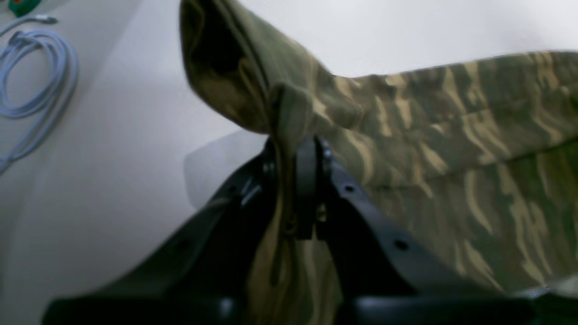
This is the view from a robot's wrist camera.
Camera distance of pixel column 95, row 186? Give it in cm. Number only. 23.7
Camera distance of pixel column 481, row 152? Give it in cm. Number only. 23.2
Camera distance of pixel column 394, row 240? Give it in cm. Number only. 6.3
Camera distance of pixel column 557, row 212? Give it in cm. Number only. 22.5
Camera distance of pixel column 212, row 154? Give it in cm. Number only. 23.8
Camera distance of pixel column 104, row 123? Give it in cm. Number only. 25.0
